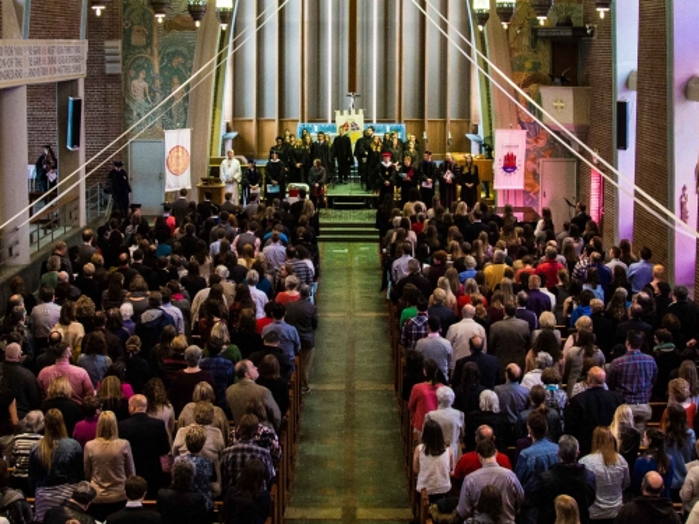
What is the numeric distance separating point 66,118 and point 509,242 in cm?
858

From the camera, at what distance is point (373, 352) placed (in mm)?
15169

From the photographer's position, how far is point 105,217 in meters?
21.9

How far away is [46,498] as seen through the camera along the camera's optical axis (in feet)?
24.0

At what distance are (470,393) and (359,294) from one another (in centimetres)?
868

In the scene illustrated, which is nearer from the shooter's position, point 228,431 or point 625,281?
point 228,431

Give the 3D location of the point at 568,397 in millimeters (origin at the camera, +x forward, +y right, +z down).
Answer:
(9470, 1682, 1030)

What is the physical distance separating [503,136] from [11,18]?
877 centimetres

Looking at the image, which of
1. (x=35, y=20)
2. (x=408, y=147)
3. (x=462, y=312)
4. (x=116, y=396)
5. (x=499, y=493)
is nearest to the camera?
(x=499, y=493)

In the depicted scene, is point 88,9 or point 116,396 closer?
point 116,396

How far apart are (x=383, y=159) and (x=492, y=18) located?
151 inches

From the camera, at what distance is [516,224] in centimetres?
1887

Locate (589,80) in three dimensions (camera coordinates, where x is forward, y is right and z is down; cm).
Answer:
(2354, 470, -356)

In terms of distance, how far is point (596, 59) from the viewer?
2209 cm

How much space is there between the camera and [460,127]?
28853mm

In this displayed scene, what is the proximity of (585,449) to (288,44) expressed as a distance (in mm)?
21316

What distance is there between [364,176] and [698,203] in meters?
9.92

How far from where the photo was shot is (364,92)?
28994mm

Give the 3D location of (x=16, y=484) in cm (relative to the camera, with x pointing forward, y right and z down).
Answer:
(778, -210, 139)

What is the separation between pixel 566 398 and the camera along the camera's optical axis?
9.44 m

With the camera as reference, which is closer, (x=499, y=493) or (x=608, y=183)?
(x=499, y=493)

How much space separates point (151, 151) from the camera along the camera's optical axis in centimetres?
2433

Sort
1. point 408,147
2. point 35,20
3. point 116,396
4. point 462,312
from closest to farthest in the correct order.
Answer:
point 116,396 → point 462,312 → point 35,20 → point 408,147
